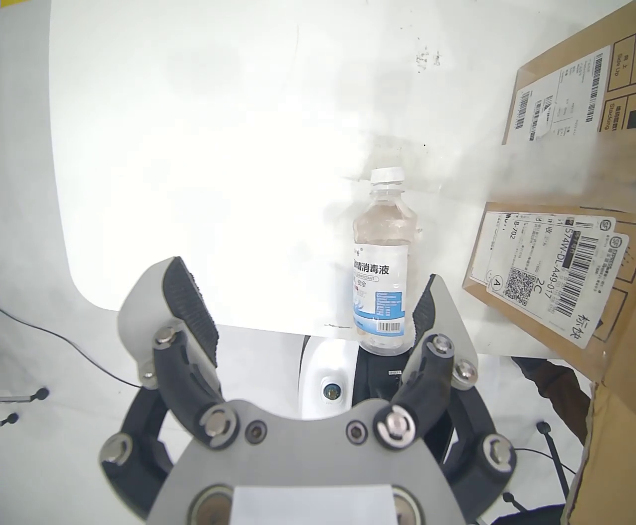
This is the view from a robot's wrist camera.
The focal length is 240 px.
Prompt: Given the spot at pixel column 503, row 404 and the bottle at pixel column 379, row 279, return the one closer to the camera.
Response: The bottle at pixel column 379, row 279.

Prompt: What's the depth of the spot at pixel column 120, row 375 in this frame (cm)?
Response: Around 111.7cm.

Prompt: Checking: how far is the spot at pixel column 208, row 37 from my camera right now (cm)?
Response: Looks like 21.7cm.

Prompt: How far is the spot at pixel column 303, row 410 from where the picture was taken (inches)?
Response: Roughly 27.3in.

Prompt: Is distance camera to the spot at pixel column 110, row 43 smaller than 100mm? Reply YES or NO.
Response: NO

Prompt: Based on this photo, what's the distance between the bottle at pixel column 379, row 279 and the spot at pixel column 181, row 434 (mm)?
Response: Looks like 1504mm.

